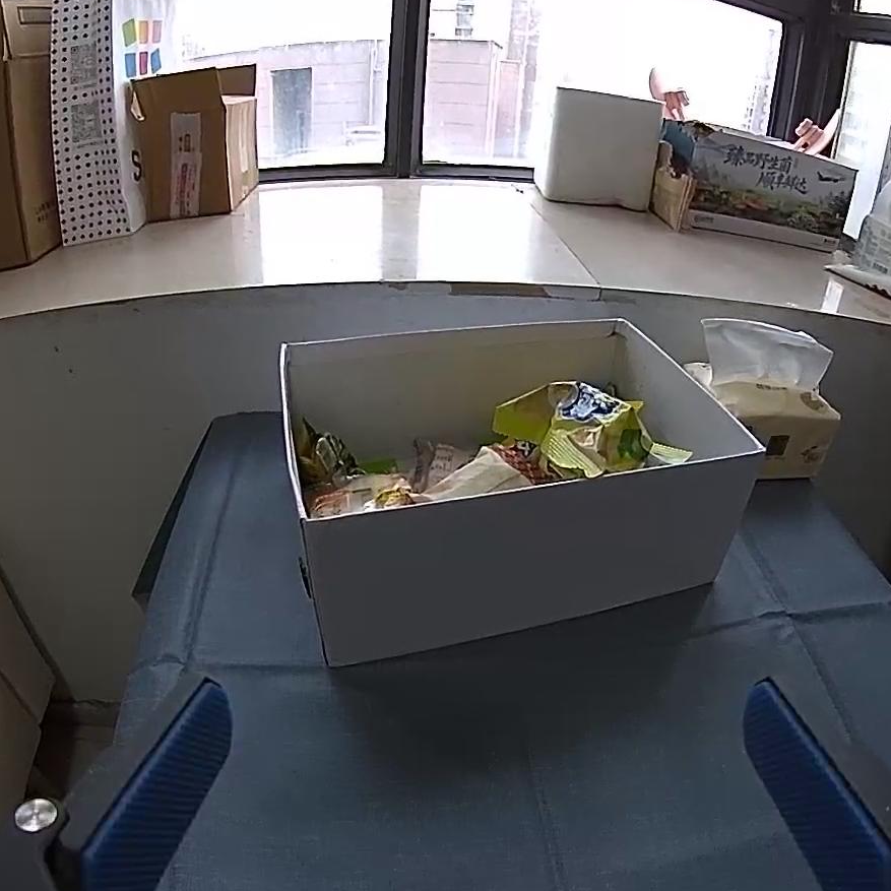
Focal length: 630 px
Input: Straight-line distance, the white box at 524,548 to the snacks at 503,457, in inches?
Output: About 3 in apart.
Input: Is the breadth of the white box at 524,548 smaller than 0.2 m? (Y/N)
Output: N
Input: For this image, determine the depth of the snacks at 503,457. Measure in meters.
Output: Close to 0.40 m.
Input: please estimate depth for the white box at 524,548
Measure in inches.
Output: Roughly 14 in.
